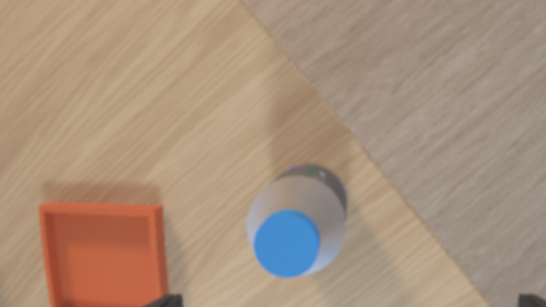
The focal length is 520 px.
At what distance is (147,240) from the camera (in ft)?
1.24

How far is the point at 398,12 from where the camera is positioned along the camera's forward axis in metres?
1.11

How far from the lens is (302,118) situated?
354mm

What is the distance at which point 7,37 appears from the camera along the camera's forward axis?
38.7 centimetres

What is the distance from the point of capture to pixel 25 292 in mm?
403

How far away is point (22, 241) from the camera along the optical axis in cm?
39.9

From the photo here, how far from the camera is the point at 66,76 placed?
1.247 feet
